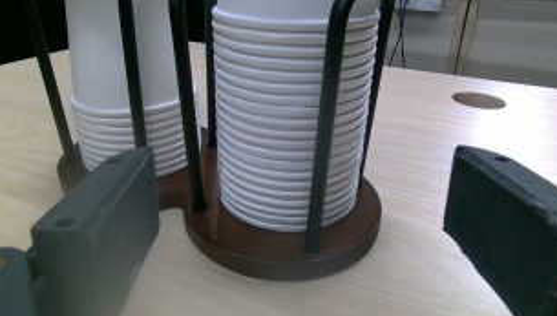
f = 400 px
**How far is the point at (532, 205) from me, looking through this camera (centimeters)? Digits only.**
7.7

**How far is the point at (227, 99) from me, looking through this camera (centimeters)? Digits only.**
17.5

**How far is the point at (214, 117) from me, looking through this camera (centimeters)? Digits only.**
26.0

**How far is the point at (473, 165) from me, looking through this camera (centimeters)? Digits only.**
9.6

